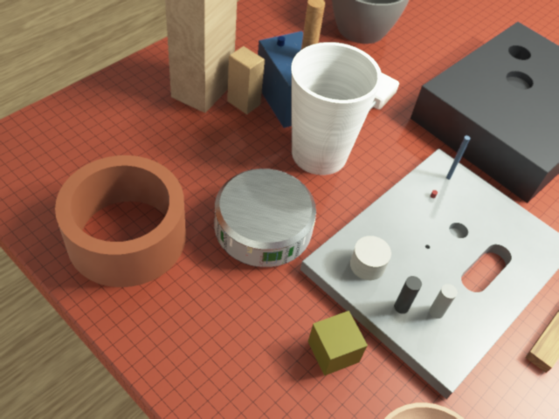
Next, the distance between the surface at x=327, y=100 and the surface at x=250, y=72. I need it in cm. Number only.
11.5
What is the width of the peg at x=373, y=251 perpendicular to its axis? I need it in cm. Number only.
2.9
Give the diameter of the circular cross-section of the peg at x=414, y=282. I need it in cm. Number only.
1.2
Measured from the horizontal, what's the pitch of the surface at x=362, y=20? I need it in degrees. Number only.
77
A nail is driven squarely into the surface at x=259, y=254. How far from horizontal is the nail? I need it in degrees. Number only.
0
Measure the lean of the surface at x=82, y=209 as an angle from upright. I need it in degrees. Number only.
0
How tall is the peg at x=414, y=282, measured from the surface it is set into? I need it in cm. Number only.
3.8
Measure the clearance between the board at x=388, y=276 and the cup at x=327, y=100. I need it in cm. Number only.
5.0
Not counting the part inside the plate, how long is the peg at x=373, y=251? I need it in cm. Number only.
2.1
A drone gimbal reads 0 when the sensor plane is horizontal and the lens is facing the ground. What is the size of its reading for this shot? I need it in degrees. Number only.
38
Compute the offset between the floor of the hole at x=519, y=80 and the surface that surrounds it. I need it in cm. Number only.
0.8
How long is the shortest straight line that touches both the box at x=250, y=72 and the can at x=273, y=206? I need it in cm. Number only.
9.8
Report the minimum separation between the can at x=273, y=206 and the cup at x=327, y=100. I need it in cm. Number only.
3.4
